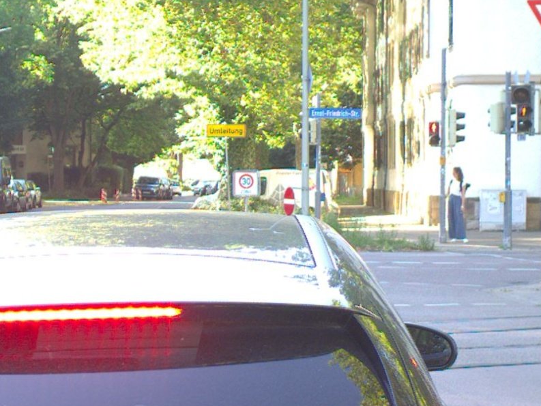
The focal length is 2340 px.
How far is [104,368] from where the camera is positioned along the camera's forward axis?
409 centimetres

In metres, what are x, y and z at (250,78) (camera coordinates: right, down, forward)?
(-0.55, -3.32, 62.70)

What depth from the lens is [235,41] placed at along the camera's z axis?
63.5 metres

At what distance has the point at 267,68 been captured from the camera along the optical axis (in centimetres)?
6293

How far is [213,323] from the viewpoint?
160 inches

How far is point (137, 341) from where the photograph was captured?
4.11 m

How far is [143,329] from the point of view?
12.9 ft

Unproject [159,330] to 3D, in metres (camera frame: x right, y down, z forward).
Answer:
(-0.19, 0.22, 4.01)

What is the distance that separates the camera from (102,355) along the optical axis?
13.5 ft

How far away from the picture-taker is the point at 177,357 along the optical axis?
406 centimetres

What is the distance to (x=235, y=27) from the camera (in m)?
65.9

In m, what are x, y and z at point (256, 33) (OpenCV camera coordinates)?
(-0.47, -5.42, 75.19)
